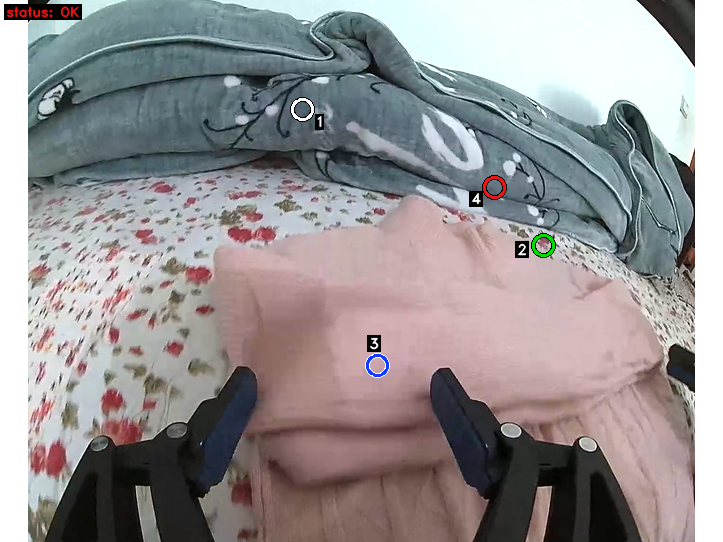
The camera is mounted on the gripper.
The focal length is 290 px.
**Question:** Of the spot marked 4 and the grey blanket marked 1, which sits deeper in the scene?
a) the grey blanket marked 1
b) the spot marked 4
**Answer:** b) the spot marked 4

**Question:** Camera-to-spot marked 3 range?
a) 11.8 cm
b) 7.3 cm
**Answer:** a) 11.8 cm

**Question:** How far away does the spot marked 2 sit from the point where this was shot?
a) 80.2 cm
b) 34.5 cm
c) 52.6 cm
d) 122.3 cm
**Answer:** b) 34.5 cm

